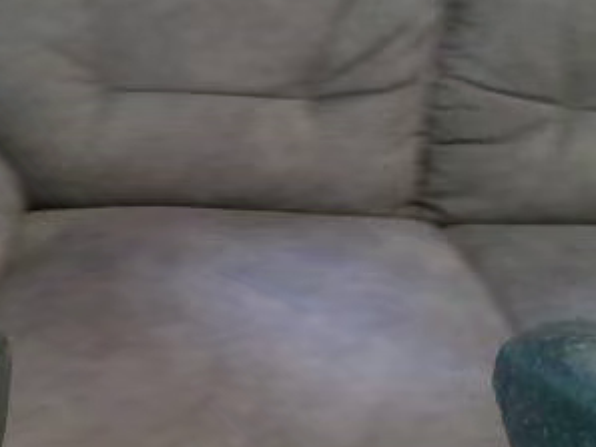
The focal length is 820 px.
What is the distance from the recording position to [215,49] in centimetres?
89.9

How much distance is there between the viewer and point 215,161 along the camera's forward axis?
2.972 feet

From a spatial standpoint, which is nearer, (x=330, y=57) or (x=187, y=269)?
(x=187, y=269)

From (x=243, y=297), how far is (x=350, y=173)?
268mm

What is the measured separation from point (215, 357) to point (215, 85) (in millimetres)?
365

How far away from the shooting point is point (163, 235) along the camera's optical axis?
2.723ft

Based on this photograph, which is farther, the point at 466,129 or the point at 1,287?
the point at 466,129

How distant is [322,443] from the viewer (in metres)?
0.583

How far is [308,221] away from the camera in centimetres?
91.0

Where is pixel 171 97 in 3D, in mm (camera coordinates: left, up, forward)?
(140, 138, 895)

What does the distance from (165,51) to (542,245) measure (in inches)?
18.18

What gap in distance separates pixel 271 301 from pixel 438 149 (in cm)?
34.4

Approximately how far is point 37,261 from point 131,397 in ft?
0.790

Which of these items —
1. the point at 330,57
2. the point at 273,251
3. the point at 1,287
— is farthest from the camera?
the point at 330,57

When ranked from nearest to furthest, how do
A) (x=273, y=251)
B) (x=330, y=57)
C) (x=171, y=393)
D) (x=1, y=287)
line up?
1. (x=171, y=393)
2. (x=1, y=287)
3. (x=273, y=251)
4. (x=330, y=57)

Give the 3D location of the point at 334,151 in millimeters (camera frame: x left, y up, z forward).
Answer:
(-37, 80, 941)

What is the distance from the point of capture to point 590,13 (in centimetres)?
97.4

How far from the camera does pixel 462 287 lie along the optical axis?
32.60 inches

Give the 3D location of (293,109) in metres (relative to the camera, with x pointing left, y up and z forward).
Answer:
(0.007, 0.126, 0.929)

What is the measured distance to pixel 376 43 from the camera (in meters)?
0.944

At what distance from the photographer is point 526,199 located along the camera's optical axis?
0.985m

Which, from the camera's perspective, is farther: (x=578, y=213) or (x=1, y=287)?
(x=578, y=213)

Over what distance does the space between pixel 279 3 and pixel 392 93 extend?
16.2cm
